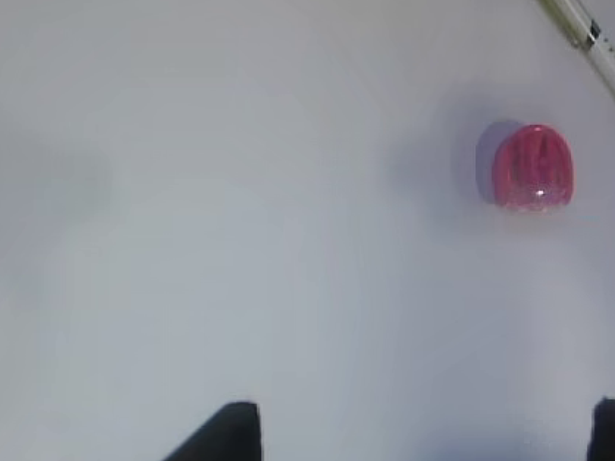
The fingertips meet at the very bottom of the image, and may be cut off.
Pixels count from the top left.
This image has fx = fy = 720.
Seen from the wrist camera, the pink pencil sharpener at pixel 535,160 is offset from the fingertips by 5 centimetres to the right.
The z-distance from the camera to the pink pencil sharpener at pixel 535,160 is 35 centimetres.
